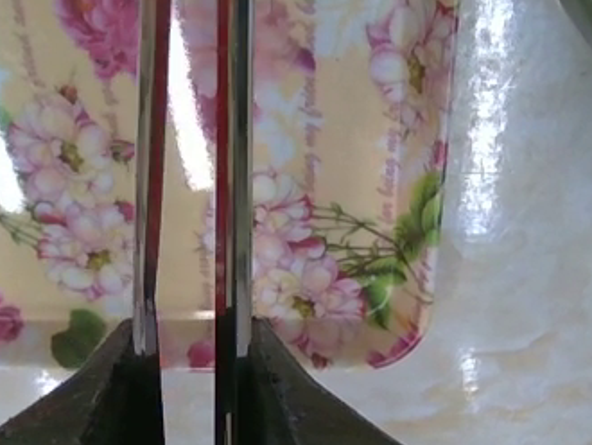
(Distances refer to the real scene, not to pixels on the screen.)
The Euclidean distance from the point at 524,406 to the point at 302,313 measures 0.090 metres.
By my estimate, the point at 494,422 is 0.265 metres from the camera.
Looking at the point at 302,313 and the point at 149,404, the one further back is the point at 302,313.
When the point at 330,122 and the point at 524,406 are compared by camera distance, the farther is the point at 524,406.
